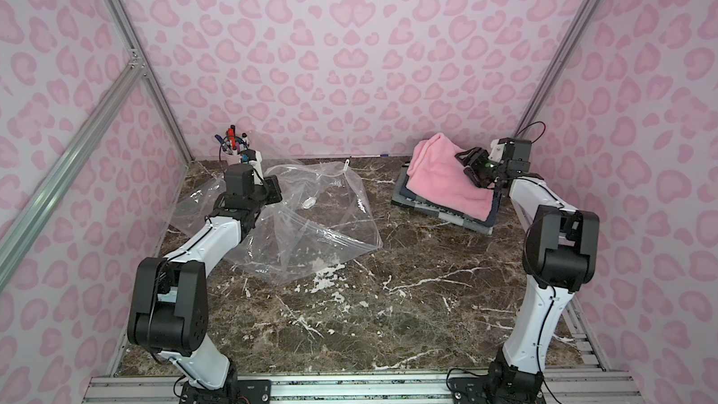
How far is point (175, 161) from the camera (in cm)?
120.5
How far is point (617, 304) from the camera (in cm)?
82.0
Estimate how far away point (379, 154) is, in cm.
124.6
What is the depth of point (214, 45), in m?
0.95
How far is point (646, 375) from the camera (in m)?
0.74
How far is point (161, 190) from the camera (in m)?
1.10
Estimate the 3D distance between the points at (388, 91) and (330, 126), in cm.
23.2
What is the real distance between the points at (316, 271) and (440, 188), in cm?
44.1
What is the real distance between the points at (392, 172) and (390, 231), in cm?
24.6
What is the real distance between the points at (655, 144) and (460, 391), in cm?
68.6
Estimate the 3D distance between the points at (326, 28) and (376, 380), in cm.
90.6
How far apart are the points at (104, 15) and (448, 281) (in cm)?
112.9
